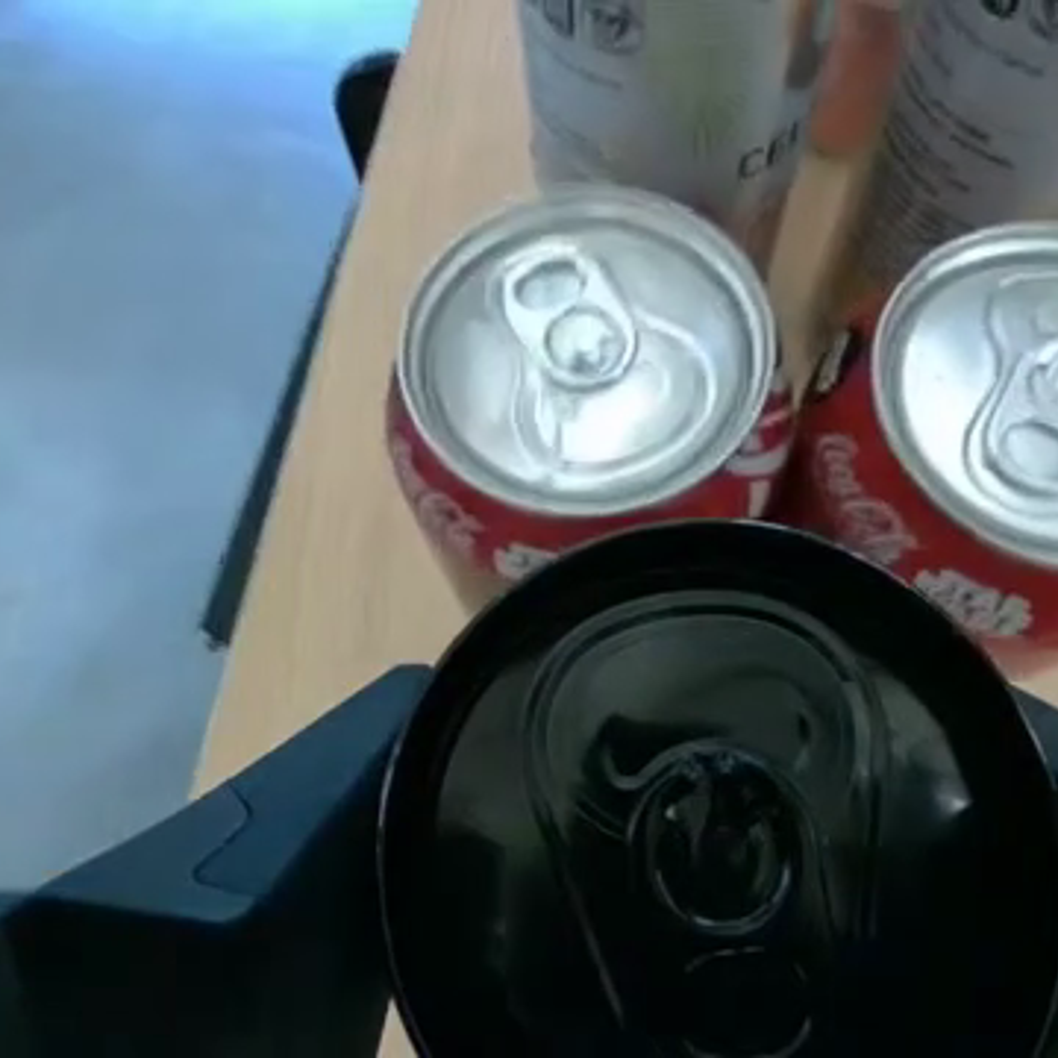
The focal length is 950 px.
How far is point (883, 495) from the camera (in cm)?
13.1
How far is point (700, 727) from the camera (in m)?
0.077
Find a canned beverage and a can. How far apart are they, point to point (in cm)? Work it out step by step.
Canned beverage: at (1033, 456), depth ≈ 12.7 cm
Can: at (665, 77), depth ≈ 15.4 cm
Gap across the image ≈ 7.9 cm
Depth gap = 15.4 − 12.7 = 2.7 cm
Total distance = √(gap across the image² + depth gap²) = √(7.9² + 2.7²) = 8.3 cm
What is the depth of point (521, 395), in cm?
13.2
